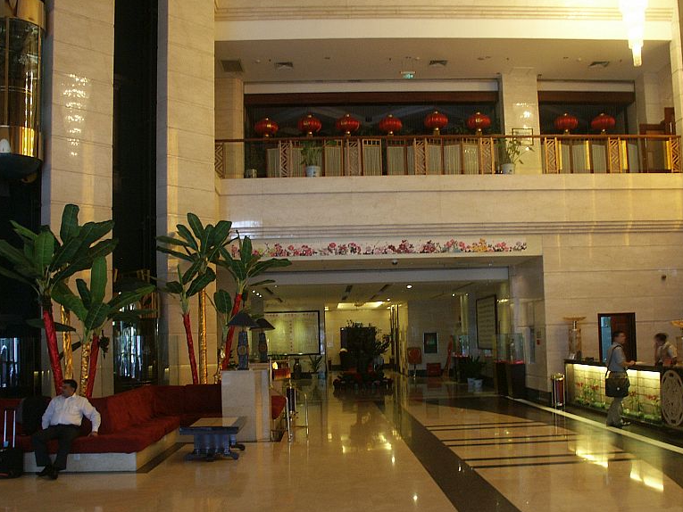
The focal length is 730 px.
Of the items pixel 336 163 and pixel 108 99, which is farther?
pixel 336 163

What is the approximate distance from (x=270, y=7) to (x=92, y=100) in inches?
200

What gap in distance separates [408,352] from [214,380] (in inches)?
506

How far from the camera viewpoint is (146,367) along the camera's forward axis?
39.8 feet

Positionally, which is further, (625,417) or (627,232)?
(627,232)

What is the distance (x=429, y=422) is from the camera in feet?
38.7

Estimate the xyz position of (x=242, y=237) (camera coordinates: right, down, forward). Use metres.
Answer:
(-1.98, -0.36, 14.55)

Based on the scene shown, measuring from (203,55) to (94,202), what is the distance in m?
3.90

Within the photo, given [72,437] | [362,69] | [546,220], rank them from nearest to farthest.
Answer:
[72,437] < [546,220] < [362,69]

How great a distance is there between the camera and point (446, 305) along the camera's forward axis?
2546 centimetres

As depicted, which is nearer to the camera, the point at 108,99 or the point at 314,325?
the point at 108,99

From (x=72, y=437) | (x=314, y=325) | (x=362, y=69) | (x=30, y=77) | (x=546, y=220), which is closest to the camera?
(x=72, y=437)

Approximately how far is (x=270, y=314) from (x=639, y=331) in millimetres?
15172

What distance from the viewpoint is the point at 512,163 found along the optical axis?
1483 cm

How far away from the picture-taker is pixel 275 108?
721 inches

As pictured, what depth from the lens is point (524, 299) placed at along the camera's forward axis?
1604 centimetres

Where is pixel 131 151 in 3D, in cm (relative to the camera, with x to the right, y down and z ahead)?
(-374, -187, 1303)

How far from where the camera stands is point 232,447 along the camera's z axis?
9.15m

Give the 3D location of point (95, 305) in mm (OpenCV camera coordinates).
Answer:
(-3106, 626, 9133)

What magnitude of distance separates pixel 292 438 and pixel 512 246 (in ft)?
22.3

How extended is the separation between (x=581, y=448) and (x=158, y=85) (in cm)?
933

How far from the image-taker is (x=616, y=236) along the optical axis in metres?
15.0

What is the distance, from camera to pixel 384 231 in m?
14.5
